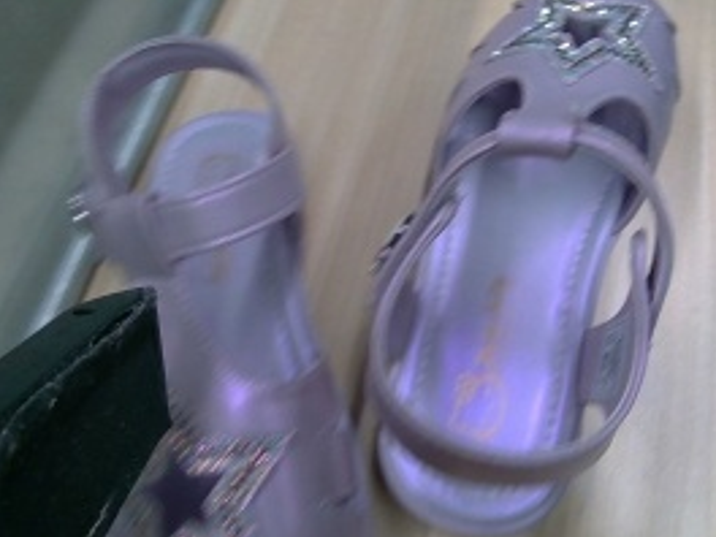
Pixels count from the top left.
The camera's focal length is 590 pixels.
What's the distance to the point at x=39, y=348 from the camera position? 2.9 inches.
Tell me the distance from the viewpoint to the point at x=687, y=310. 6.8 inches.
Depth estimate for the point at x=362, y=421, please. 6.9 inches.
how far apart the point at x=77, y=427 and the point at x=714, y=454 6.3 inches.
